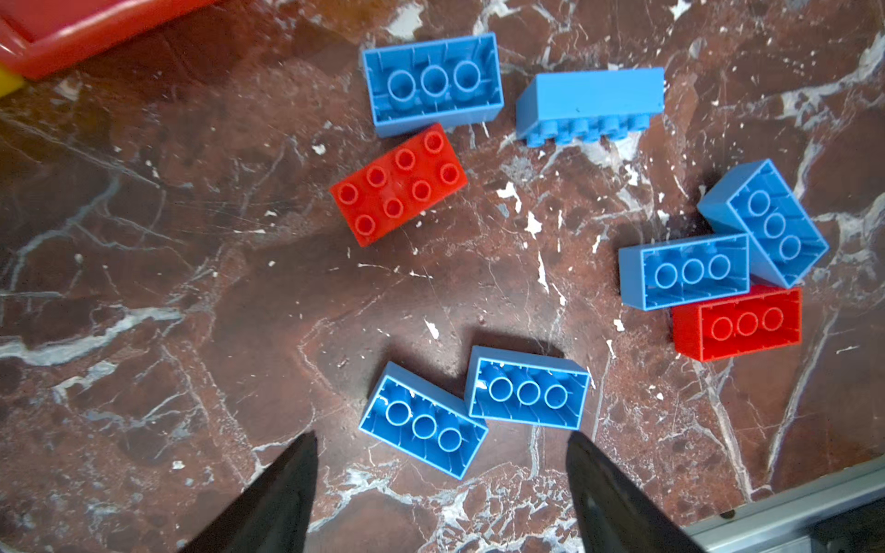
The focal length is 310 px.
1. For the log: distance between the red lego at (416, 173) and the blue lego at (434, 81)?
4.3 centimetres
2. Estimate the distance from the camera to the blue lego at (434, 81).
15.4 centimetres
